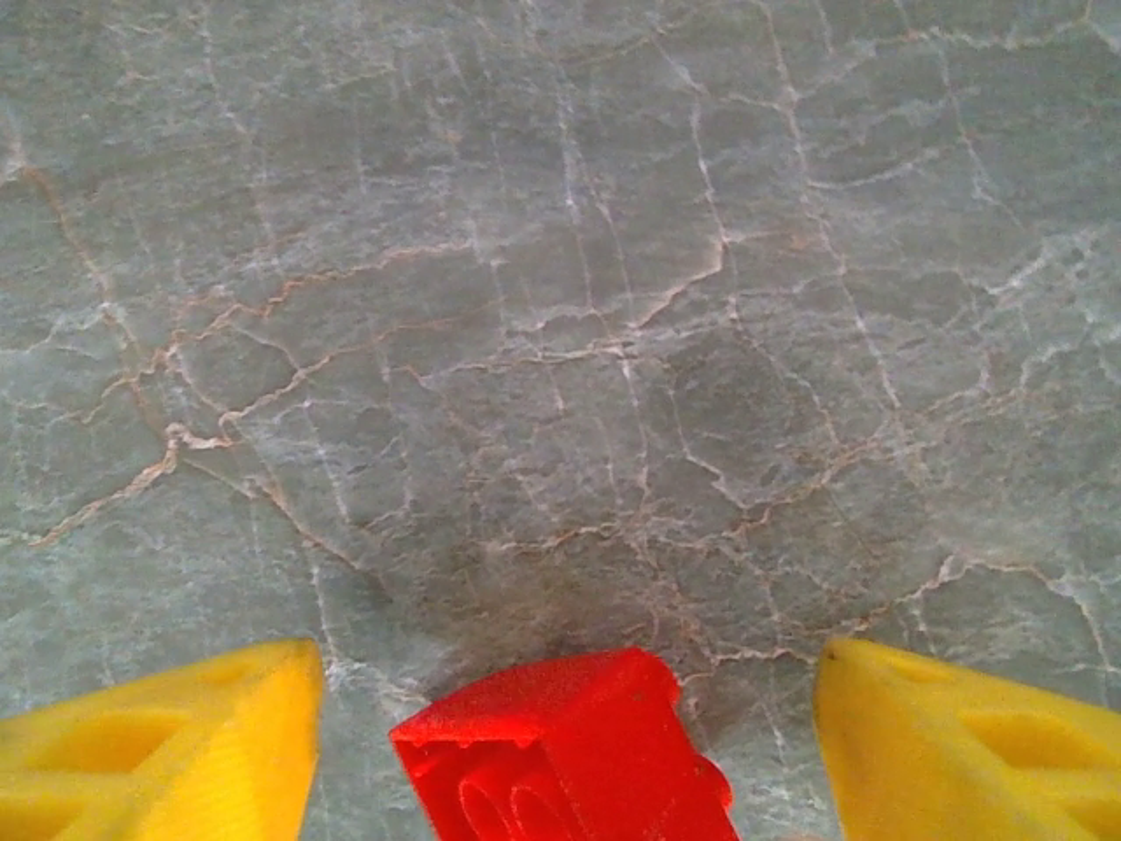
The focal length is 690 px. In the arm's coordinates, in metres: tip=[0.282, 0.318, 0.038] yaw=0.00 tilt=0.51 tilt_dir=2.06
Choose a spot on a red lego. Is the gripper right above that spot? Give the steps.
Red lego: at (561, 754)
Going straight down, the gripper lands at: (570, 672)
Offset right in the image ≈ 0.002 m
Offset up in the image ≈ -0.004 m
Image right, in the arm's axes = (cos(yaw), sin(yaw)) = (cos(0.00), sin(0.00)) = (1.000, 0.000)
Image up, in the arm's axes = (-sin(yaw), cos(yaw)) = (0.000, 1.000)
Move = offset right × image right + offset up × image up = 0.002 × (1.000, 0.000) + (-0.004) × (0.000, 1.000) = (0.002, -0.004) m
Goal = tip + move = (0.282, 0.318) + (0.002, -0.004) = (0.284, 0.314) m
Distance to move = √(0.002² + (-0.004)²) = 0.004 m
Lined up (within 0.02 m)? 0.004 < 0.02, so yes
